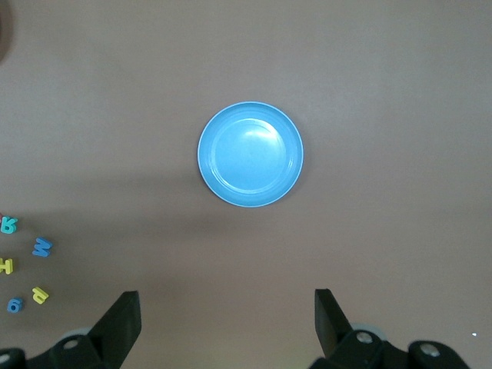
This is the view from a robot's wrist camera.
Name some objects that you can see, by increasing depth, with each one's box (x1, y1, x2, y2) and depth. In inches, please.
blue plate: [198, 101, 304, 207]; 22.5 in
blue letter: [32, 238, 52, 258]; 24.1 in

